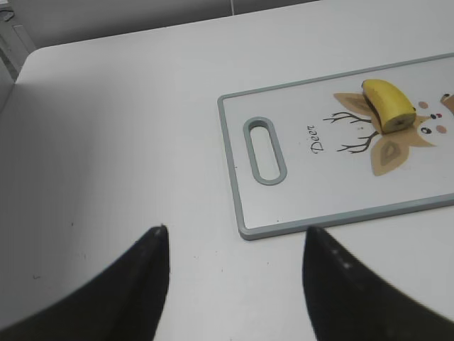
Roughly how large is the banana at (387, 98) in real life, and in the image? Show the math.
Actual size: about 6.9 cm
Edges: (379, 80), (402, 129)
Apparent size = sqrt((402 - 379)^2 + (129 - 80)^2) = 54 px
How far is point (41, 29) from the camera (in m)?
0.642
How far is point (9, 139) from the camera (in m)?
0.492
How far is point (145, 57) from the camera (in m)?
0.580
